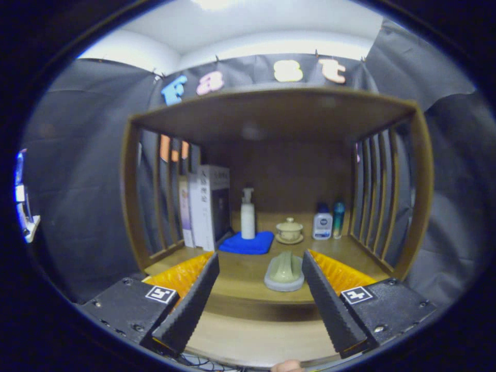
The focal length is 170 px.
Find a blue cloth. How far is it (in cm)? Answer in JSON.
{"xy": [240, 246], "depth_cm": 43.8}
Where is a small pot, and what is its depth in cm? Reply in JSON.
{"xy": [288, 229], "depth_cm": 48.1}
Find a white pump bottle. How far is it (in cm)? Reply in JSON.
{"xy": [247, 205], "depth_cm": 52.9}
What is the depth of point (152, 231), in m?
0.983
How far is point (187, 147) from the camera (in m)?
0.487
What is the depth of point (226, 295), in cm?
23.5
